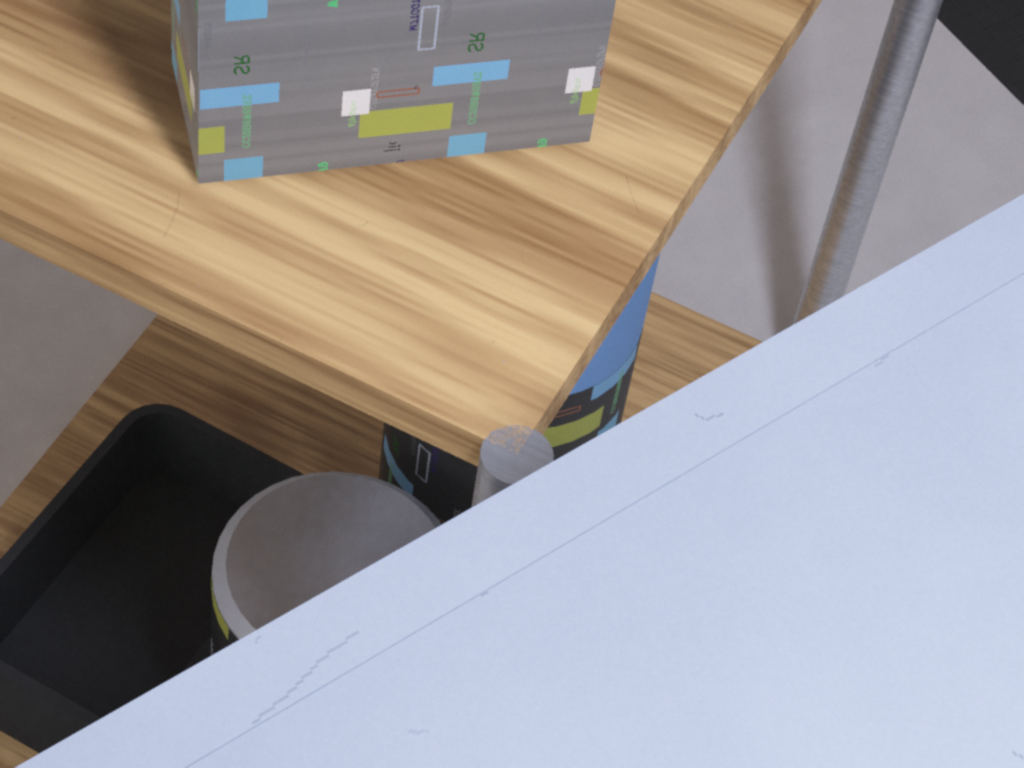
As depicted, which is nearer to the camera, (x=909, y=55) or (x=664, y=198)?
(x=664, y=198)

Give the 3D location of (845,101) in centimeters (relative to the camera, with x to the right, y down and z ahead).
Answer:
(14.4, -12.2, 101.9)

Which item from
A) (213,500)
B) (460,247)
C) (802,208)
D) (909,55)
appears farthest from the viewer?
(802,208)

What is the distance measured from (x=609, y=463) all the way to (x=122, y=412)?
577 millimetres

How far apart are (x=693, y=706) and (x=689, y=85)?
0.929ft

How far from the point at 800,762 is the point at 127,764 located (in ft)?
0.27

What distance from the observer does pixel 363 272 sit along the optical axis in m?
0.51

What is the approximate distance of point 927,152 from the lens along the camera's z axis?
1.00 metres

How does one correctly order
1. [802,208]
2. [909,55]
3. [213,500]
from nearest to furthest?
[909,55]
[213,500]
[802,208]

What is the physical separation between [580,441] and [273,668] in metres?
0.44

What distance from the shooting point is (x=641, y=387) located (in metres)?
0.90

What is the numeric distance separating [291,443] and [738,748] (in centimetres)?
58.9

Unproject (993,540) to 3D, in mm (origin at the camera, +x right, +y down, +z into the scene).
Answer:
(63, 21, 311)

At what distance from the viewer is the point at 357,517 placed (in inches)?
28.19

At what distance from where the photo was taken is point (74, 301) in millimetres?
908

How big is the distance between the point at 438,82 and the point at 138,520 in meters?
0.36

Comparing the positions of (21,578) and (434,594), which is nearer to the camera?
(434,594)

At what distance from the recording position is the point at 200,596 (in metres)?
0.82

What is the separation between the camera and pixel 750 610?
30.0cm

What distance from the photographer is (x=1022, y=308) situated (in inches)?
13.23

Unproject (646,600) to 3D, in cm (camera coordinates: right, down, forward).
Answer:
(1.7, 2.7, 29.9)

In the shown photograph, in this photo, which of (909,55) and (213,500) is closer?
(909,55)

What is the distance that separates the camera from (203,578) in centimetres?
82.3
